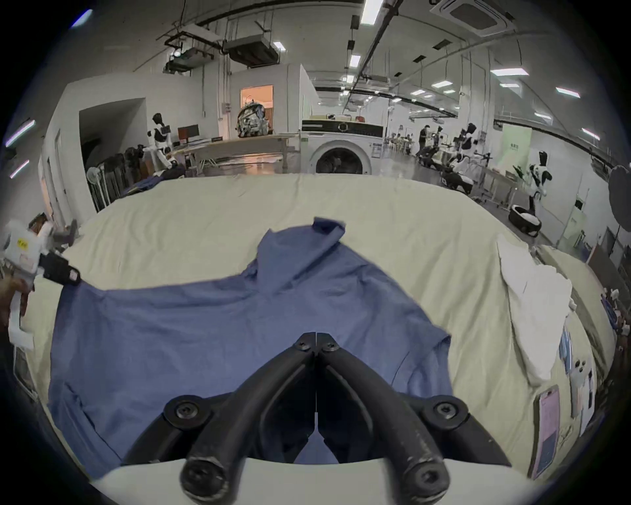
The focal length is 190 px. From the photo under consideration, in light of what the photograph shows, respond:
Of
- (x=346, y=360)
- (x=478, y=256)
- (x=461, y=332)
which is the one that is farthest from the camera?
(x=478, y=256)

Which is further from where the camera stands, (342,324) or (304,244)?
(304,244)

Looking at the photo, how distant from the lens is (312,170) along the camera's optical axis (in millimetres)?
1309

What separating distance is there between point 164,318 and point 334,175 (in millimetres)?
766

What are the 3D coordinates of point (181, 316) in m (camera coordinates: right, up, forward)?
(-0.189, -0.090, 0.210)

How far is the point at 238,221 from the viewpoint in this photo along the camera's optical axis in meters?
0.419

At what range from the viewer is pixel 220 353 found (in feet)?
0.588

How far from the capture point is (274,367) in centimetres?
8.0

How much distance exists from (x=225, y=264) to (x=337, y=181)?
53.7cm

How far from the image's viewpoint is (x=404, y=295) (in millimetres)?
242

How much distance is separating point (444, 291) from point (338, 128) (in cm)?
124.6

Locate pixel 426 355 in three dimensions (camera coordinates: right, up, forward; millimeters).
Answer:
(129, -119, 170)

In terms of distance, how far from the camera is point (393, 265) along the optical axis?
303 mm

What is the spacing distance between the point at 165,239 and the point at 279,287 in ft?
1.091

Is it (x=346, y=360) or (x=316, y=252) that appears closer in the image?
(x=346, y=360)

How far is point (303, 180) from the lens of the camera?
0.691 m

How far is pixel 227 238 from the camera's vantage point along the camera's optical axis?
0.358 metres

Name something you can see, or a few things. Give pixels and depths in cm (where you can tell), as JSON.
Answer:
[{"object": "shirt", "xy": [204, 324], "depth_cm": 20.6}, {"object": "white cloth", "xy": [535, 308]}]
